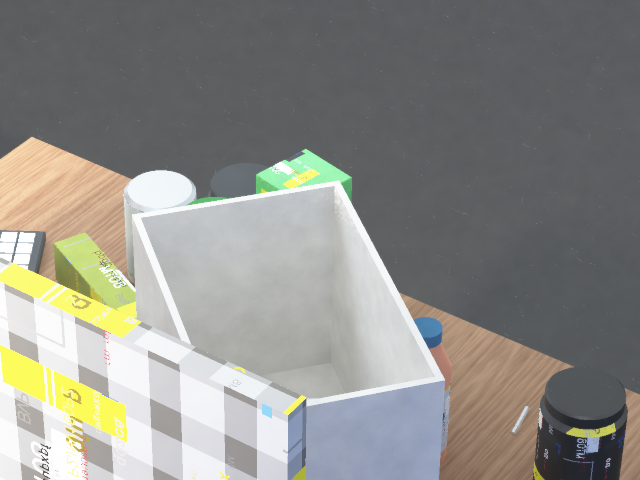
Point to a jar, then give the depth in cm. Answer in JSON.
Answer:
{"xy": [581, 426], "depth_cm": 196.9}

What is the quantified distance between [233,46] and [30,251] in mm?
1871

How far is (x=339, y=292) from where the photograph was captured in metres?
2.131

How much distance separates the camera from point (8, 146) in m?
3.882

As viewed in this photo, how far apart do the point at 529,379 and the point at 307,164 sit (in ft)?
1.010

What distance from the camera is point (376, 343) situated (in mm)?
2029

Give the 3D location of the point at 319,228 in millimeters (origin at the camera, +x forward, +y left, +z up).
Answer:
(2106, 0, 11)

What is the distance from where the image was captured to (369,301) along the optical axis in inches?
79.86

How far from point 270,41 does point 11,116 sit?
0.528m

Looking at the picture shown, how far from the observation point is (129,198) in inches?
88.56

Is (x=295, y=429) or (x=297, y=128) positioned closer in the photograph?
(x=295, y=429)

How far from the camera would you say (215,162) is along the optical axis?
3852 mm

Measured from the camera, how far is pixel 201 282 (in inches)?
82.79

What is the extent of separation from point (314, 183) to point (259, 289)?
0.115 m

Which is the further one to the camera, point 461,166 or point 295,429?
point 461,166

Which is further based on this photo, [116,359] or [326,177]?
[326,177]

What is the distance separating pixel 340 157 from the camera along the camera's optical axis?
386.9 centimetres

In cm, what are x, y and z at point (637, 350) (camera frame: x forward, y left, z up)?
(345.9, -49.5, -17.2)
